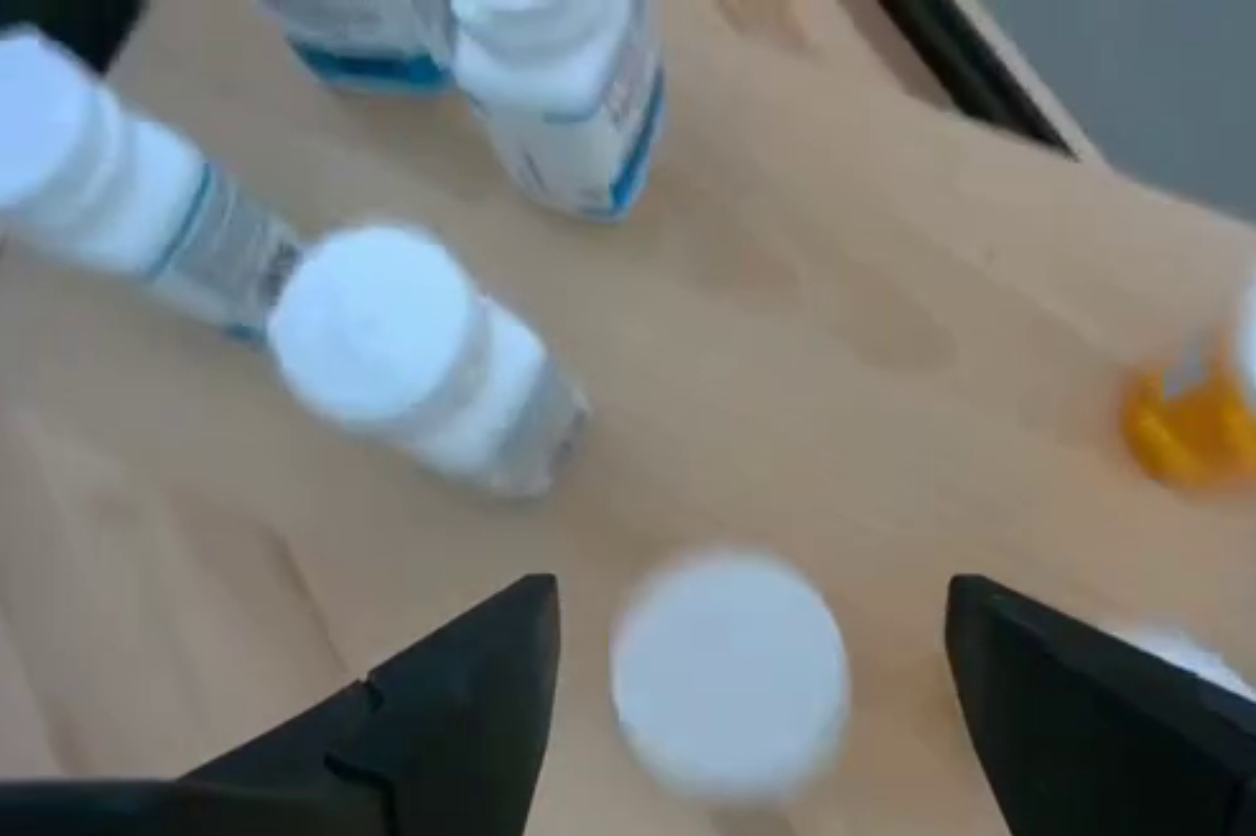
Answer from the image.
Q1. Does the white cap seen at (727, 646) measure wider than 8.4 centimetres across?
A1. no

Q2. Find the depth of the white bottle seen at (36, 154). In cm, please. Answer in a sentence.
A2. Measured from the camera, the white bottle seen at (36, 154) is 16.7 centimetres away.

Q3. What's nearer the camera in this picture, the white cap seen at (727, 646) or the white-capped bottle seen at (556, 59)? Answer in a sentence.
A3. Measured from the camera, the closer of the white cap seen at (727, 646) and the white-capped bottle seen at (556, 59) is the white cap.

